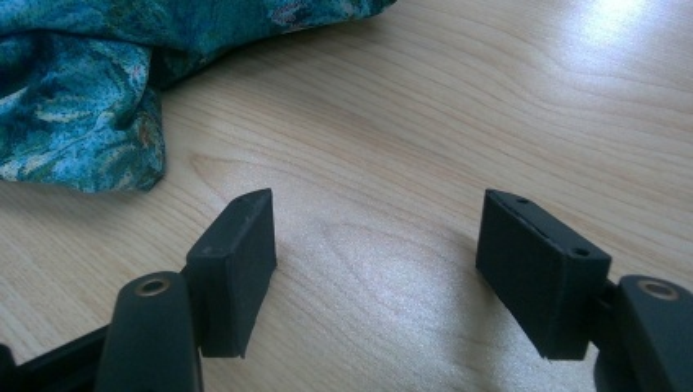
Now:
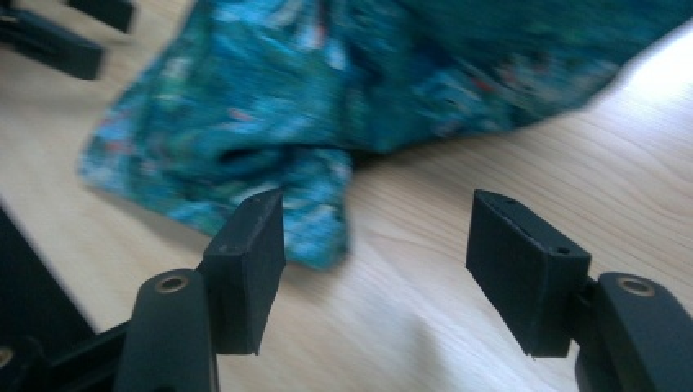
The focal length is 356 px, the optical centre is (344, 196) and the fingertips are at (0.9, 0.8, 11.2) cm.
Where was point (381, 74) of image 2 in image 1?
out of view
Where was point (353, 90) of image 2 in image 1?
out of view
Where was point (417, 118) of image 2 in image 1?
[245, 1]
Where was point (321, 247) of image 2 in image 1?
[91, 164]
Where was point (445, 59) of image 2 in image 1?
out of view
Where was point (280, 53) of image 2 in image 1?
out of view
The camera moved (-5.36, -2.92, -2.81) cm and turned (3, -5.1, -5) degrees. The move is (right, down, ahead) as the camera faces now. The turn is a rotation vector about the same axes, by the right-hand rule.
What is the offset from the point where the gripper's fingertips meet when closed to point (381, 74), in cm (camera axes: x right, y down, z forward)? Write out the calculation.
Match in image 1: out of view, so can't triangulate
Depth ≈ 16.1 cm
Right of the camera = (x − centre x) × depth / focal length = (381 − 344) × 16.1 / 356 = 1.7 cm
Down from the camera = (y − centre y) × depth / focal length = (74 − 196) × 16.1 / 356 = -5.5 cm
From the fingertips = (right, down, depth) − fingertips = (1.7, -5.5, 16.1) − (0.9, 0.8, 11.2) = (0.8, -6.3, 4.9) cm
Between the fingers? no
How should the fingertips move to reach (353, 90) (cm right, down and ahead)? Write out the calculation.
Match in image 1: out of view, so can't triangulate
Depth ≈ 15.6 cm
Right of the camera = (x − centre x) × depth / focal length = (353 − 344) × 15.6 / 356 = 0.4 cm
Down from the camera = (y − centre y) × depth / focal length = (90 − 196) × 15.6 / 356 = -4.6 cm
From the fingertips = (right, down, depth) − fingertips = (0.4, -4.6, 15.6) − (0.9, 0.8, 11.2) = (-0.5, -5.4, 4.4) cm
Between the fingers? no
